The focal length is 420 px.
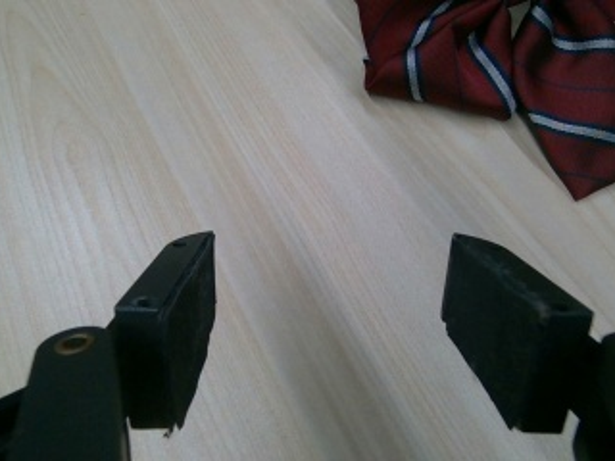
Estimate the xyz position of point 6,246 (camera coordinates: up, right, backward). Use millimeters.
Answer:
(-7, -130, -173)

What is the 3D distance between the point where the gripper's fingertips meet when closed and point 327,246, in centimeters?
6.3

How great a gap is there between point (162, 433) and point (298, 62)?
17.3 centimetres

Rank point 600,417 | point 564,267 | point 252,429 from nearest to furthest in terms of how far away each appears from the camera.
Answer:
1. point 600,417
2. point 252,429
3. point 564,267

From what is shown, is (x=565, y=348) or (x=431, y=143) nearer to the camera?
(x=565, y=348)

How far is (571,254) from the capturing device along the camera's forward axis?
0.175 m

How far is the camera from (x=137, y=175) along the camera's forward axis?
18.4 centimetres

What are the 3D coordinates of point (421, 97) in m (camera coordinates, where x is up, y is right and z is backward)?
(0.060, 0.051, -0.189)

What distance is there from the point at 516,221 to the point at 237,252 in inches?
4.65

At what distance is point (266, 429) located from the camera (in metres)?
0.152

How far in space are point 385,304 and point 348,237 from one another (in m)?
0.031

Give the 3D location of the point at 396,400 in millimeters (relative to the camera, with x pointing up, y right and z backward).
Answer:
(-63, 33, -156)

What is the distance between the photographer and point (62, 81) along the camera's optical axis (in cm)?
20.0

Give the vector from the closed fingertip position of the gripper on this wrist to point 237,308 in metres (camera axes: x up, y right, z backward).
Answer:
(-0.023, -0.032, -0.054)

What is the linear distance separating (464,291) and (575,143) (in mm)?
128

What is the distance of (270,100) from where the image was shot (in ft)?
0.645

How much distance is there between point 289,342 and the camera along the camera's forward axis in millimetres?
163

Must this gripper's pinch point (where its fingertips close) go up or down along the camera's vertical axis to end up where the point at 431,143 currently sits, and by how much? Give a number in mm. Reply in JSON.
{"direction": "up", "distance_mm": 48}

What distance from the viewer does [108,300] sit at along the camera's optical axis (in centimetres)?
16.6

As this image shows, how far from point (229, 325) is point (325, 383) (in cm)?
4.3

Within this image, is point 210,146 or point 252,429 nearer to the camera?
point 252,429

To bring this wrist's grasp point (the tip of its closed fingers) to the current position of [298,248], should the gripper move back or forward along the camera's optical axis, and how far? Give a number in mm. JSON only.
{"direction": "forward", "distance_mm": 62}

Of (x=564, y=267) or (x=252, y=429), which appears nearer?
(x=252, y=429)

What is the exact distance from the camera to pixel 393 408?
156 millimetres

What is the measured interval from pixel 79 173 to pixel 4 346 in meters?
0.078

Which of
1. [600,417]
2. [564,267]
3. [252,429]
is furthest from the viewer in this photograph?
[564,267]

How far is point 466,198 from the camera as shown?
0.183 m
